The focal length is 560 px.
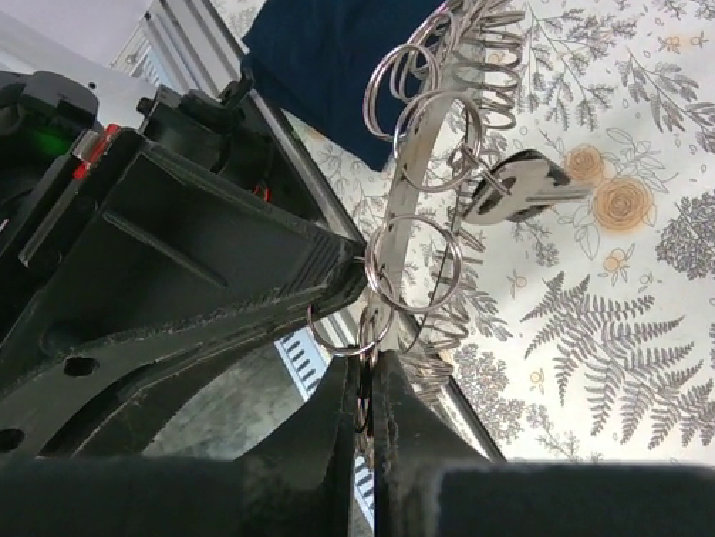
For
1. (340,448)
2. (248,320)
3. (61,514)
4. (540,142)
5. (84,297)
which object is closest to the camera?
(61,514)

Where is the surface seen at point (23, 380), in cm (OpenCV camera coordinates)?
(-8.7, 2.9, 14.5)

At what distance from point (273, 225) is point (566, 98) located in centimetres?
35.8

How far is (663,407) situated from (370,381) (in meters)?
0.330

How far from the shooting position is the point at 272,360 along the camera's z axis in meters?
0.554

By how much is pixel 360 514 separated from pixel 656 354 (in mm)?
357

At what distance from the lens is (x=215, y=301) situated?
0.141m

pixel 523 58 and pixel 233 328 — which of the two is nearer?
pixel 233 328

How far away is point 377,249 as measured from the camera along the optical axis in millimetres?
134

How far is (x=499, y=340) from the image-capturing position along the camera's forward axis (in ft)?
1.421

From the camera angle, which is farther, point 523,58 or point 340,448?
point 523,58

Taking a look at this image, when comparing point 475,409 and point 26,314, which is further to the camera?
point 475,409

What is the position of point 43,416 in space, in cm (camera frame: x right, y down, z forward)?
(-8.7, 4.1, 15.3)

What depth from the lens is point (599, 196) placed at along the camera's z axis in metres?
0.404

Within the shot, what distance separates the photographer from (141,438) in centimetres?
17.6

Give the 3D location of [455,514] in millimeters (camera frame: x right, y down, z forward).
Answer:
(6, 14, 31)

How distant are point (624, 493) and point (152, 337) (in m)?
0.130

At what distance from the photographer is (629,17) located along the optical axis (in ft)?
1.330

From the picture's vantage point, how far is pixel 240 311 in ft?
0.439

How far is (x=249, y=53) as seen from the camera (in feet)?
1.920

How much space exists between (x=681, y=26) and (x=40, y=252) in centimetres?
42.4

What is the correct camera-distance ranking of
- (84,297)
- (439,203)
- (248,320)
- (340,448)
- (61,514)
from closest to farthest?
(61,514)
(340,448)
(248,320)
(84,297)
(439,203)

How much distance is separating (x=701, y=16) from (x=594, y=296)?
0.206 meters
